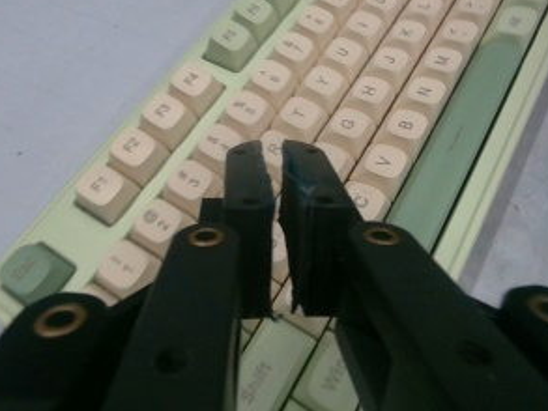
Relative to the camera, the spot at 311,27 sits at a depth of 0.178m.
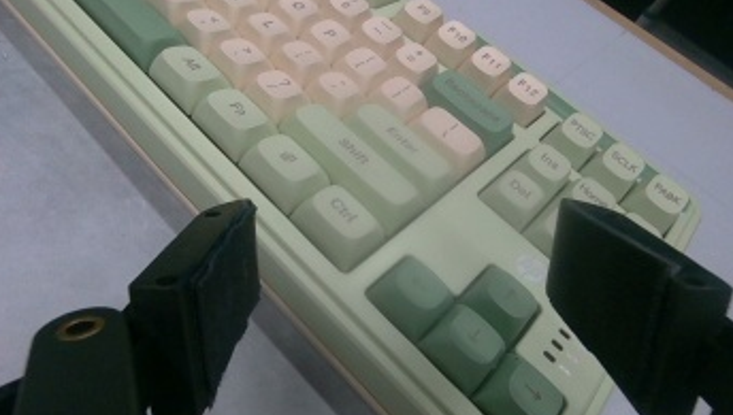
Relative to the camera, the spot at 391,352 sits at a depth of 0.116m.
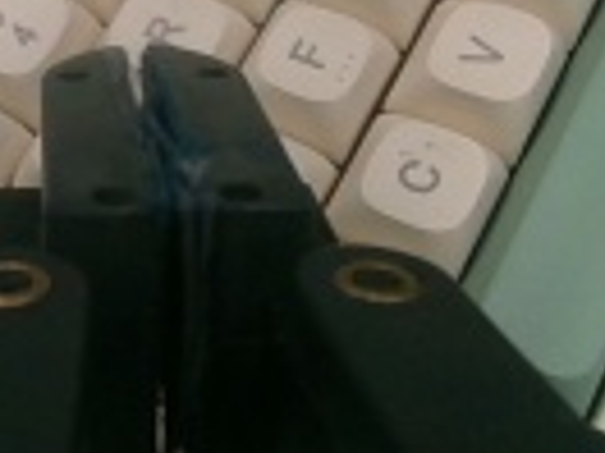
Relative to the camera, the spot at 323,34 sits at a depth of 0.131m.
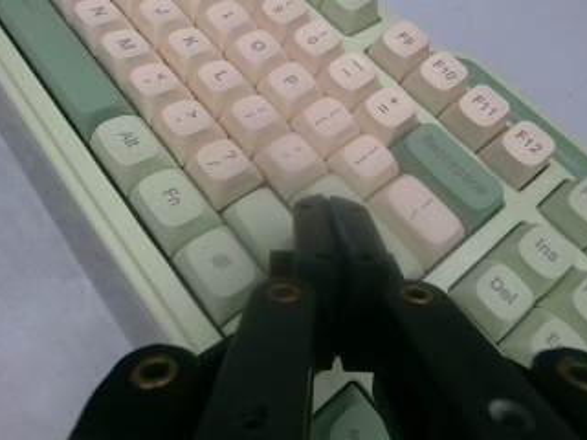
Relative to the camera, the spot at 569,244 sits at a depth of 0.116m.
